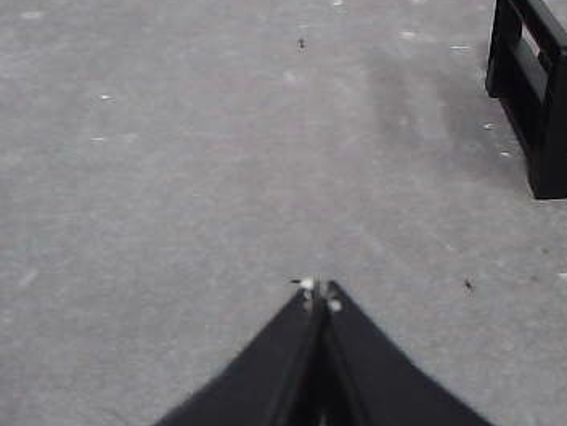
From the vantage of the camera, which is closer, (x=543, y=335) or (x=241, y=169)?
(x=543, y=335)

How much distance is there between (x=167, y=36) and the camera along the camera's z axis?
1.716ft

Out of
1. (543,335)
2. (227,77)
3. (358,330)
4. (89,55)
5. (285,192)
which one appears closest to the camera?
(358,330)

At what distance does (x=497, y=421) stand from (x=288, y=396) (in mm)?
181

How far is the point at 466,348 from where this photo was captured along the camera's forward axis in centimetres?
27.7

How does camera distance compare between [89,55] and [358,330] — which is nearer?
[358,330]

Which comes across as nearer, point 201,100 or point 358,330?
point 358,330

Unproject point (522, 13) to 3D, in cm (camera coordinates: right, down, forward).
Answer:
(12.5, -10.4, 36.9)

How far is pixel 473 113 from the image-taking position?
16.51 inches

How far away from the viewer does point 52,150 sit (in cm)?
40.3

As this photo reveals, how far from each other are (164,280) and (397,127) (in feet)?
0.548

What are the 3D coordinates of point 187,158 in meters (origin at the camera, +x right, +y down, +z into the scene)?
(-0.051, -0.029, 0.391)

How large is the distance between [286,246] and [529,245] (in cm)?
10.8

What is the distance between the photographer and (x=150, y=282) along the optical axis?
0.314m

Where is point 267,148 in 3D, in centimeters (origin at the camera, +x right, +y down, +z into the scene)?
(-0.9, -3.5, 39.6)

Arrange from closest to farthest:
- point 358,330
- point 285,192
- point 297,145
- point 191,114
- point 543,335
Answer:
point 358,330 < point 543,335 < point 285,192 < point 297,145 < point 191,114

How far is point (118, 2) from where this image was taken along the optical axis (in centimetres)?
58.1

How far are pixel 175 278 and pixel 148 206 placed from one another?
0.056 m

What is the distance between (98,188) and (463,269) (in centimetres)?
18.3

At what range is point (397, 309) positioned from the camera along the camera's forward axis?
29.5 centimetres

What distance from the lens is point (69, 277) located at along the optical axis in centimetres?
31.9

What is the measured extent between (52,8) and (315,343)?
1.737 ft

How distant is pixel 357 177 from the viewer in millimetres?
370
